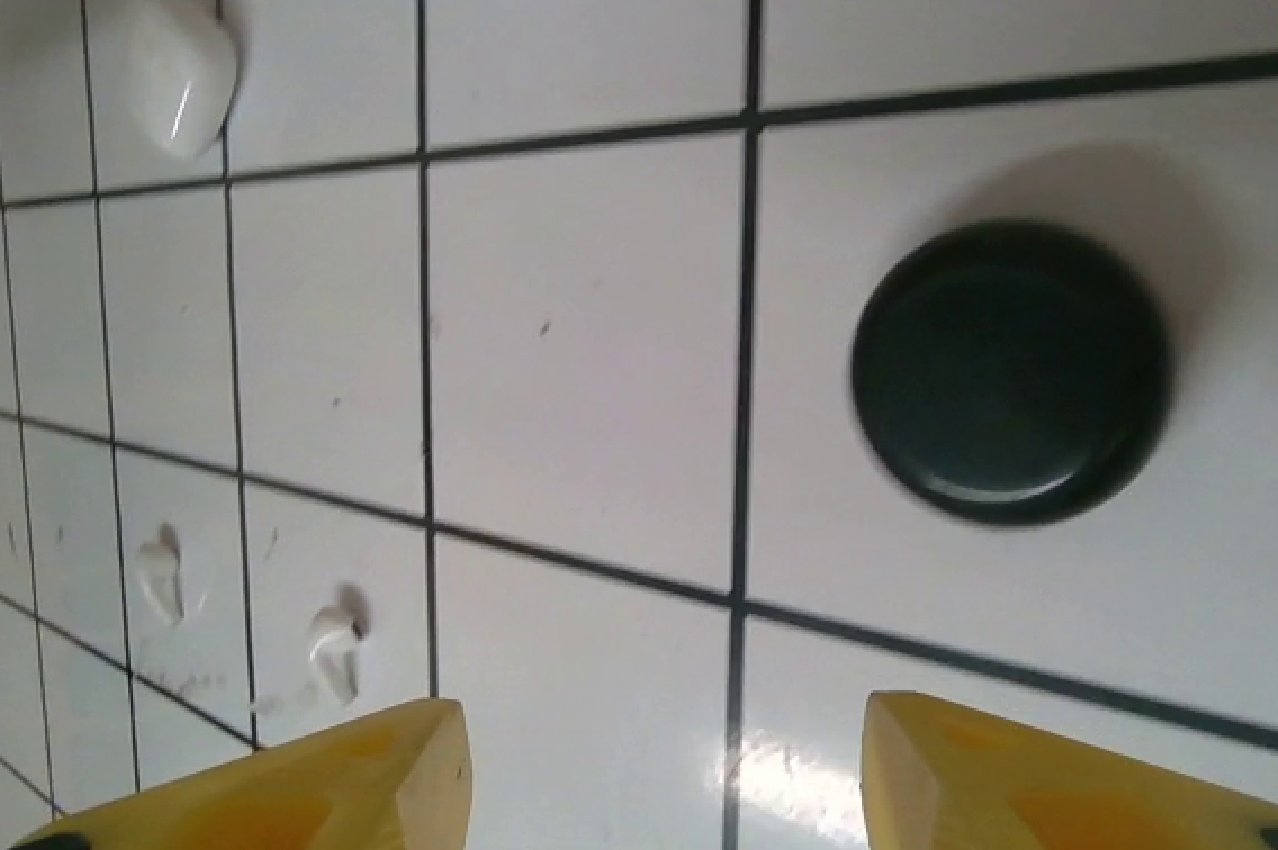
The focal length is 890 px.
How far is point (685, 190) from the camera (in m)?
0.187
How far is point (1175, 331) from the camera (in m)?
0.137
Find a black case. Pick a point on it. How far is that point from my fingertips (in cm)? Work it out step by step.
Where the fingertips would meet: at (664, 741), depth: about 9.3 cm
Black case: at (1011, 372), depth: about 13.5 cm
Forward = object depth - fingertip depth = 13.5 - 9.3 = 4.2 cm
Right of the fingertips: about 5.4 cm
Down from the fingertips: about -4.1 cm
Distance = sqrt(forward^2 + right^2 + down^2) = sqrt(4.2^2 + 5.4^2 + (-4.1)^2) = 8.0 cm
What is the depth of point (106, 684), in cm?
39.6
